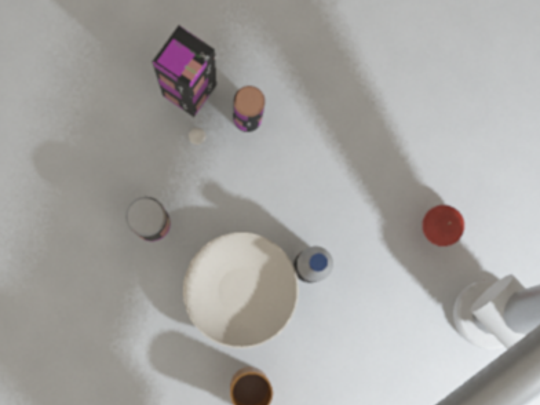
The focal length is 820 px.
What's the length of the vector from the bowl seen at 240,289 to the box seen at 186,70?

around 41 cm

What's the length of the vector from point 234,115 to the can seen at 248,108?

around 6 cm

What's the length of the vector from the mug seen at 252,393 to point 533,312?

around 51 cm

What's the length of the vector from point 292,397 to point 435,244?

around 37 cm

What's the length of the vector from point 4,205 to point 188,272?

around 35 cm

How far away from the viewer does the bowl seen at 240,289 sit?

around 145 cm

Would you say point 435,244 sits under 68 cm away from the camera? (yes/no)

no

